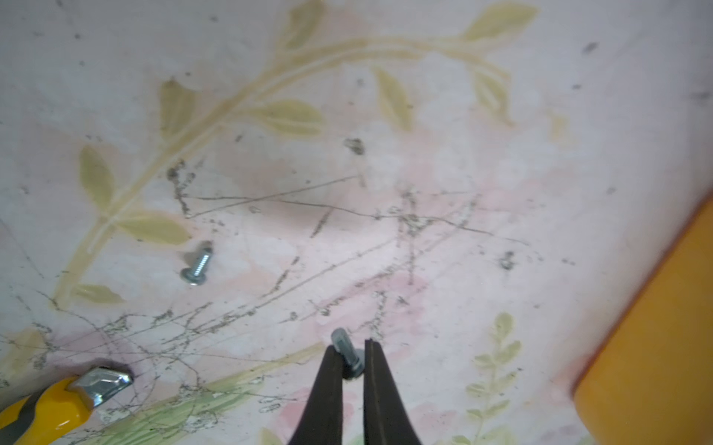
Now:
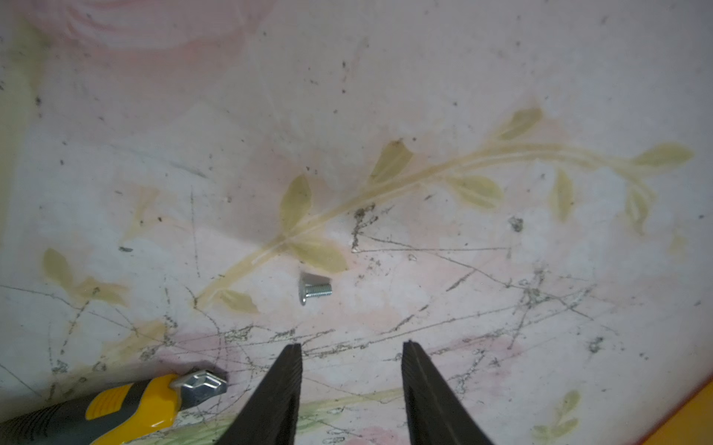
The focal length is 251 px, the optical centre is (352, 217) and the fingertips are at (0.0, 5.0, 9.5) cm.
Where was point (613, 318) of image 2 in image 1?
[515, 228]
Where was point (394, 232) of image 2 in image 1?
[220, 186]
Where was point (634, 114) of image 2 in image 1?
out of view
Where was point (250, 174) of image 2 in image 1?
[31, 158]
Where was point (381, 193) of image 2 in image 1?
[184, 145]
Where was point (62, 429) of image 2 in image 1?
out of view
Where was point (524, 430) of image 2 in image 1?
[465, 362]
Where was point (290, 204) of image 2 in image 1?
[92, 180]
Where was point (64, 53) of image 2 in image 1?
out of view
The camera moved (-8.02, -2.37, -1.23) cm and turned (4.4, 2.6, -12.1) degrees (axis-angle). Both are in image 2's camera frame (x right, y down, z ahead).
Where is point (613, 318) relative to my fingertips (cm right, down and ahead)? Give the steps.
In image 1: (515, 228)
Lens distortion: small
With the camera's turn undone = (515, 228) rotated by (-4.4, -2.6, 12.1) degrees = (493, 279)
Shift in x = 493 − 613 = -120 px
Pixels from centre = 493 − 352 = 141 px
Depth = (focal length × move right − pixels from centre × move ahead) ÷ shift = (251 × (-8.02) − 141 × (-1.23)) ÷ (-120) = (-2013.02 − (-173.43)) ÷ (-120) = -1839.59 ÷ (-120) = 15.3 cm
Right of the camera ≈ 16.0 cm
Down from the camera ≈ 5.8 cm
Offset = (right, down, depth) − fingertips = (16.0, 5.8, 15.3) − (0.0, 5.0, 9.5) = (16.0, 0.8, 5.8) cm
Is that point where the fingertips would close? no
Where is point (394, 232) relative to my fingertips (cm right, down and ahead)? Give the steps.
In image 1: (220, 186)
Lens distortion: small
With the camera's turn undone = (220, 186) rotated by (-4.4, -2.6, 12.1) degrees = (214, 176)
Shift in x = 214 − 394 = -180 px
Pixels from centre = 214 − 352 = -138 px
Depth = (focal length × move right − pixels from centre × move ahead) ÷ shift = (251 × (-8.02) − (-138) × (-1.23)) ÷ (-180) = (-2013.02 − 169.74) ÷ (-180) = -2182.76 ÷ (-180) = 12.1 cm
Right of the camera = (x − centre x) × depth ÷ focal length = (394 − 352) × 12.1 ÷ 251 = 2.0 cm
Down from the camera = (y − centre y) × depth ÷ focal length = (232 − 217) × 12.1 ÷ 251 = 0.7 cm
Offset = (right, down, depth) − fingertips = (2.0, 0.7, 12.1) − (0.0, 5.0, 9.5) = (2.0, -4.3, 2.6) cm
Is that point where the fingertips would close? no
